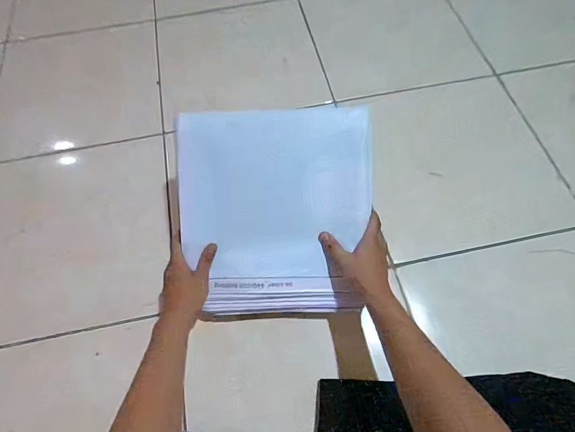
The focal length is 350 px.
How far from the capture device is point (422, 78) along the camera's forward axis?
1.149 m

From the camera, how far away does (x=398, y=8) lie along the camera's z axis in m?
1.159

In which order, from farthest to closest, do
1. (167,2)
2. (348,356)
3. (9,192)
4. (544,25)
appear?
(544,25) > (167,2) > (9,192) > (348,356)

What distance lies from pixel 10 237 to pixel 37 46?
18.05 inches

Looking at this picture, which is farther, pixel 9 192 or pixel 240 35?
pixel 240 35

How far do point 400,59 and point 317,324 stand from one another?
1.003 m

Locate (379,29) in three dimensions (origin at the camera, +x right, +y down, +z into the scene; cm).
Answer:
(32.5, -65.4, 122.5)

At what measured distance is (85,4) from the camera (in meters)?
1.083

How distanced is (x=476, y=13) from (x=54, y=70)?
1.399 metres

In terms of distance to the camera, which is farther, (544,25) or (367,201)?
(544,25)

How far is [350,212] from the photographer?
1.834 feet

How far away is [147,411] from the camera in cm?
38.2

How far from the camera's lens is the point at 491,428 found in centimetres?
33.9

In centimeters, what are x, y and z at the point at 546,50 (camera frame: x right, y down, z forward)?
(79.7, -50.7, 108.3)

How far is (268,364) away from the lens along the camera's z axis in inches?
22.58

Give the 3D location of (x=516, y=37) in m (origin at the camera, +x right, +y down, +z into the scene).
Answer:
(0.767, -0.596, 1.179)

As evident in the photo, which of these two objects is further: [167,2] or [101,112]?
[167,2]

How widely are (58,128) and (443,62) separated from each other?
3.618 ft

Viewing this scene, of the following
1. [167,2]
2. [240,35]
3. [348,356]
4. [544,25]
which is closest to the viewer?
[348,356]

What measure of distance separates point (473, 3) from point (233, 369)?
1.481 m

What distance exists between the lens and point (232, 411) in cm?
53.7

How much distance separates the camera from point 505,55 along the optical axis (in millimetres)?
1214

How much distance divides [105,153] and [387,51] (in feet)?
3.294
